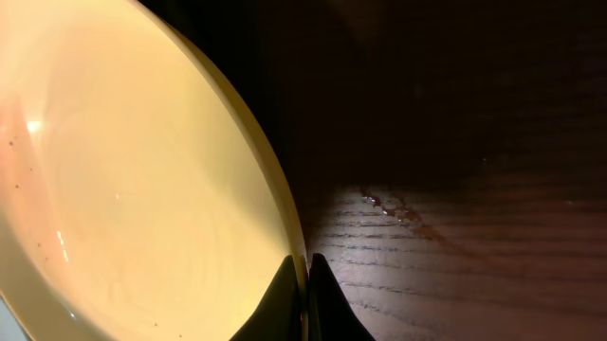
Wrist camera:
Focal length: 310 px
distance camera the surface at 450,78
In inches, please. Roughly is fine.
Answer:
4in
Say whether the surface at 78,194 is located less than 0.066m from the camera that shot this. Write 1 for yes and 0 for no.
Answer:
0
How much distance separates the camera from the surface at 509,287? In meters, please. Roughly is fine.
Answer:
0.10m
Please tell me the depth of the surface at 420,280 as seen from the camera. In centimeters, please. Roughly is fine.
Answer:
11cm
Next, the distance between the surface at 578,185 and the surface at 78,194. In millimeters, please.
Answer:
189mm
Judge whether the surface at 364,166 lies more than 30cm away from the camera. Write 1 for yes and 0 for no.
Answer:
0
